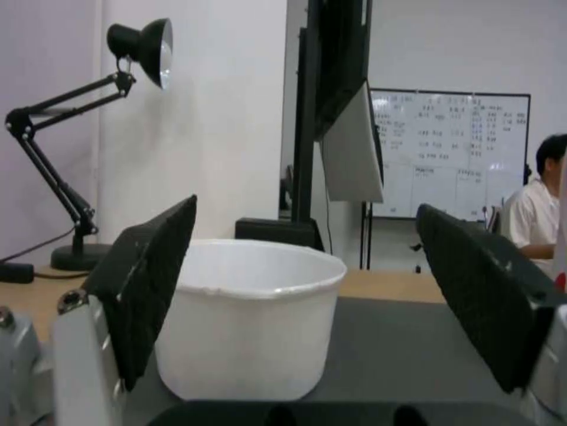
camera distance: pixel [390, 255] less than the bowl at pixel [251, 313]? no
How far off is pixel [134, 266] from whoever took this picture? Give it in cm. Reply in plain English. Roughly 8.1 cm from the viewpoint.
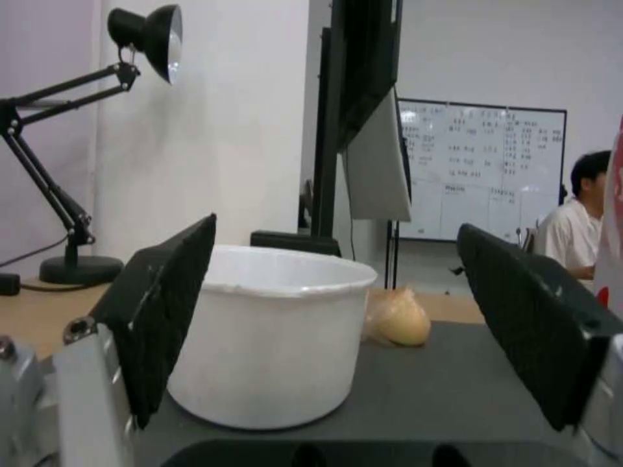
camera distance: the bowl at pixel [272, 338] less than pixel [202, 116]? yes
How far off is pixel [575, 32] from whoever took this picture? Give it in cm. Reply in plain English. Roughly 292.8 cm from the viewpoint.
